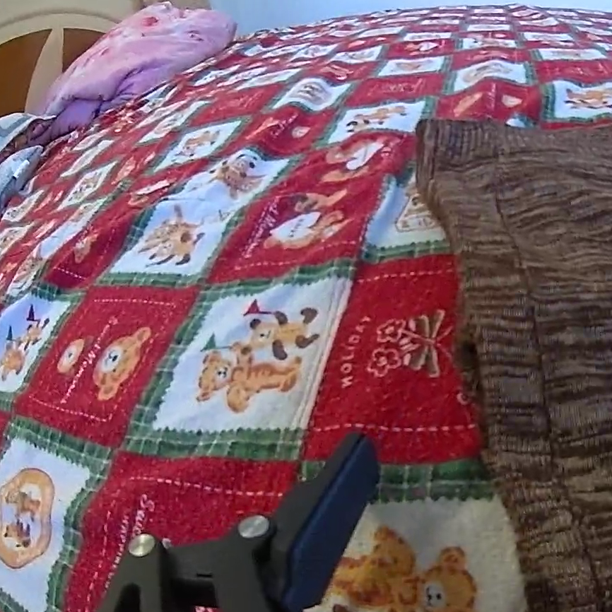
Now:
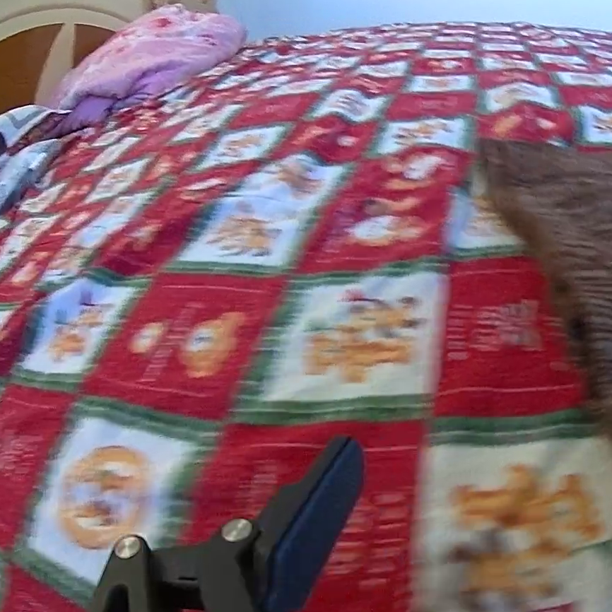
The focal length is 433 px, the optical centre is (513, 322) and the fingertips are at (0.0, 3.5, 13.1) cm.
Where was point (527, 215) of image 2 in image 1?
[445, 205]
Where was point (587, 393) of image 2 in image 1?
[482, 441]
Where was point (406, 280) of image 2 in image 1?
[311, 288]
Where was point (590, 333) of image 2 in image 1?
[482, 366]
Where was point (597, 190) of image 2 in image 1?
[535, 169]
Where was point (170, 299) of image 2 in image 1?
[96, 314]
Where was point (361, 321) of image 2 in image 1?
[258, 338]
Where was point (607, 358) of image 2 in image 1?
[502, 401]
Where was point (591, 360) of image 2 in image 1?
[484, 401]
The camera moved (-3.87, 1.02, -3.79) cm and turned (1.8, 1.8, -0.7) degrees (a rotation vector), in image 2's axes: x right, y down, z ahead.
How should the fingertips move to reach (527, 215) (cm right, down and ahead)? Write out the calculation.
Same point in image 1: (445, 205)
Lens distortion: small
Corrected for the turn = (445, 205) rotated by (-1.8, -1.8, 0.7) degrees = (433, 218)
Shift in x = 433 - 527 = -94 px
Pixels from centre = 433 - 513 = -80 px
Depth = (focal length * move right - pixels from centre * move ahead) / shift = (433 * (-3.87) - (-80) * (-3.79)) / (-94) = (-1675.71 - 303.2) / (-94) = -1978.91 / (-94) = 21.1 cm
Right of the camera = (x - centre x) * depth / focal length = (527 - 513) * 21.1 / 433 = 0.7 cm
Down from the camera = (y - centre y) * depth / focal length = (215 - 322) * 21.1 / 433 = -5.2 cm
Offset = (right, down, depth) - fingertips = (0.7, -5.2, 21.1) - (0.0, 3.5, 13.1) = (0.7, -8.7, 8.0) cm
Is that point where the fingertips would close? no
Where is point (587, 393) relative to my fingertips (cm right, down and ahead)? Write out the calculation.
Same point in image 1: (482, 441)
Lens distortion: small
Corrected for the turn = (482, 441) rotated by (-1.8, -1.8, 0.7) degrees = (466, 456)
Shift in x = 466 - 587 = -121 px
Pixels from centre = 466 - 513 = -47 px
Depth = (focal length * move right - pixels from centre * move ahead) / shift = (433 * (-3.87) - (-47) * (-3.79)) / (-121) = (-1675.71 - 178.13) / (-121) = -1853.84 / (-121) = 15.3 cm
Right of the camera = (x - centre x) * depth / focal length = (587 - 513) * 15.3 / 433 = 2.6 cm
Down from the camera = (y - centre y) * depth / focal length = (393 - 322) * 15.3 / 433 = 2.5 cm
Offset = (right, down, depth) - fingertips = (2.6, 2.5, 15.3) - (0.0, 3.5, 13.1) = (2.6, -1.0, 2.2) cm
Is that point where the fingertips would close? no
